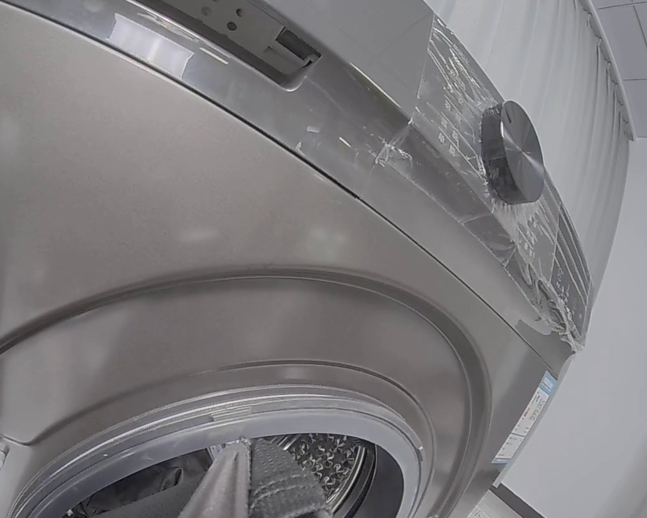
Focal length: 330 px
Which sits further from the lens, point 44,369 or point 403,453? My answer is point 403,453.
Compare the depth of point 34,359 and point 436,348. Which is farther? Point 436,348 is further away.
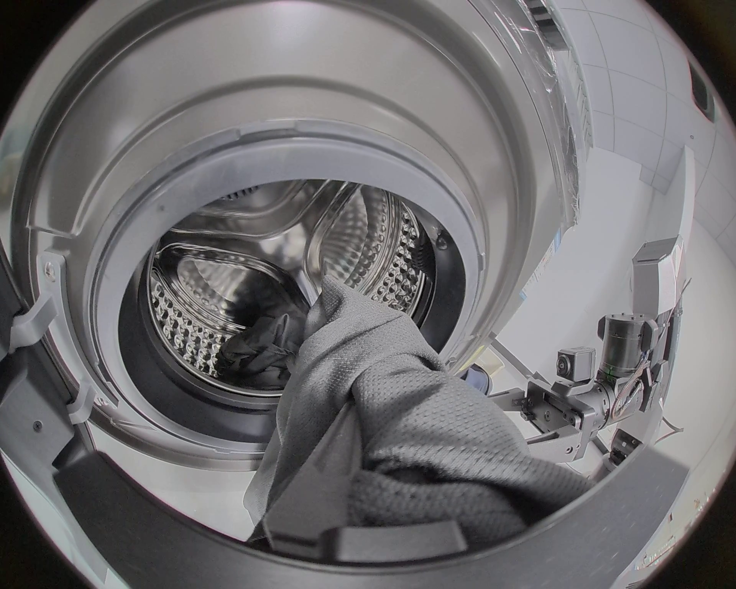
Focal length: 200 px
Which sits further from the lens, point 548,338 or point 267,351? My answer is point 548,338.
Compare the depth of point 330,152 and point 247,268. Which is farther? Point 247,268 is further away.
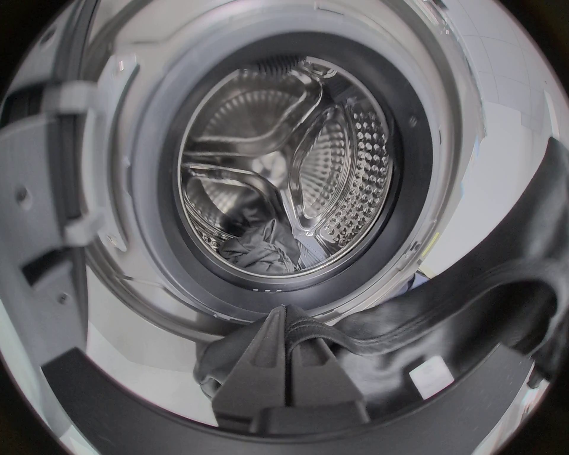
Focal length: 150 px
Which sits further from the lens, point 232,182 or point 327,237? My answer is point 327,237.
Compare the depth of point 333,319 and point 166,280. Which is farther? Point 333,319 is further away.
